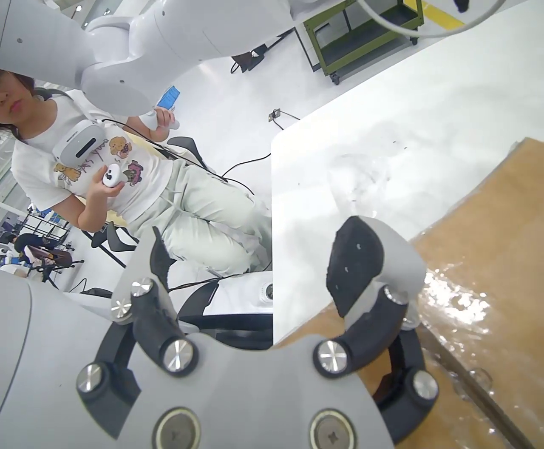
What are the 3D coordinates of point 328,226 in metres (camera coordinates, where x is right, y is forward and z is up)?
(0.110, 0.336, -0.011)

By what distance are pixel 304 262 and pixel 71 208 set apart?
779 mm

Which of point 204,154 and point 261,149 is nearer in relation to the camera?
point 261,149

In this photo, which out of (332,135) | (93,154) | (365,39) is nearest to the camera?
(332,135)

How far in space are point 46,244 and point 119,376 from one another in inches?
166.40

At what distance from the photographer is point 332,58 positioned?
1370 millimetres

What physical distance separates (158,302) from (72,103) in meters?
0.868

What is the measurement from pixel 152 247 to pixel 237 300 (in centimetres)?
64.1

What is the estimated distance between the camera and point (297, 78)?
6.015ft

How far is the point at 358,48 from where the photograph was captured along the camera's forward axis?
4.093 ft

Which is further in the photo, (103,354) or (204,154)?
(204,154)

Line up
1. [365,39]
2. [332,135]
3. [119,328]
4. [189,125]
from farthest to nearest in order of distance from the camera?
[189,125] > [365,39] > [332,135] > [119,328]

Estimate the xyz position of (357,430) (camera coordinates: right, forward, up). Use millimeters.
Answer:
(22, 43, -48)

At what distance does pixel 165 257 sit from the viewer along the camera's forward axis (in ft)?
0.346

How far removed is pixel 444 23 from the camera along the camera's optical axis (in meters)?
1.066

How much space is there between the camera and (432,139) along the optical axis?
11.11 inches

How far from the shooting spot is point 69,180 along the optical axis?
2.019ft

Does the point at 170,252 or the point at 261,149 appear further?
the point at 261,149

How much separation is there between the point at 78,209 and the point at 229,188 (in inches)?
20.07

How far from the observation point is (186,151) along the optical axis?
87.9 centimetres

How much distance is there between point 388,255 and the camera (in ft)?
0.239

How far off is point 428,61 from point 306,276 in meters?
0.458

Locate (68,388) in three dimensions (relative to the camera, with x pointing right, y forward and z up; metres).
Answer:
(-0.198, 0.192, -0.172)
